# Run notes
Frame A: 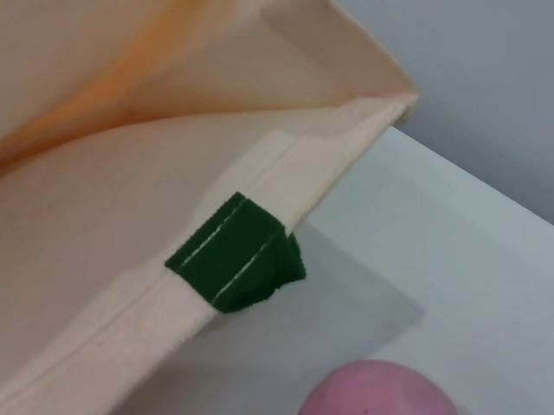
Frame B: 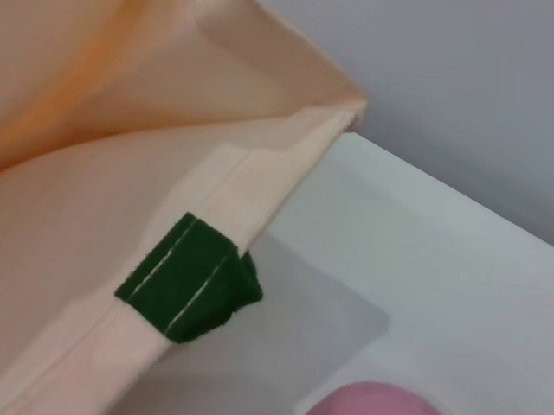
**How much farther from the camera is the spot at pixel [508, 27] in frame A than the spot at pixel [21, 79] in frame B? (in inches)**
3.7 inches

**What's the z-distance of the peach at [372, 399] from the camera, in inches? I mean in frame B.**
10.1 inches

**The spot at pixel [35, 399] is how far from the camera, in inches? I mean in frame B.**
6.8 inches

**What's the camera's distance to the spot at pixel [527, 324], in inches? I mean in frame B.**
11.3 inches

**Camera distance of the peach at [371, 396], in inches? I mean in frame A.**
10.1 inches

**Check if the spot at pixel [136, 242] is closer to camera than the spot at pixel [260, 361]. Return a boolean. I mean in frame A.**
True

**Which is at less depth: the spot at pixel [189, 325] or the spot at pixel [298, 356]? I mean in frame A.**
The spot at pixel [189, 325]

